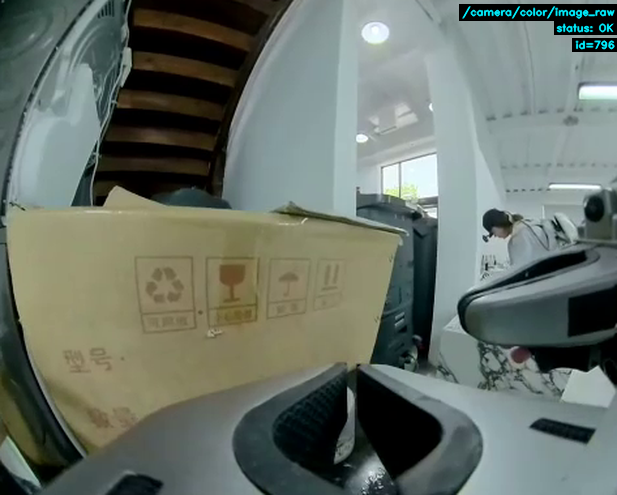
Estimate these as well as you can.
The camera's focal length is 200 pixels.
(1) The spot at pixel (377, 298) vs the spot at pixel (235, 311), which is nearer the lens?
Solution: the spot at pixel (235, 311)
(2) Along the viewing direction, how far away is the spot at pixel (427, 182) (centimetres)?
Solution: 508.9 centimetres
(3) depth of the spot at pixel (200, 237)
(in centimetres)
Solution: 16.6 centimetres
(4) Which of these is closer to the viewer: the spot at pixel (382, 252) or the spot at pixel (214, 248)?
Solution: the spot at pixel (214, 248)
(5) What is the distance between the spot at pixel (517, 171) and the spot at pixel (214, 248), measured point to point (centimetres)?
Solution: 517.6 centimetres
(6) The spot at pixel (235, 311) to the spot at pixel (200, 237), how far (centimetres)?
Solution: 7.8 centimetres
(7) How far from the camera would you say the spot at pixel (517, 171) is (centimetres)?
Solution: 257.5 centimetres
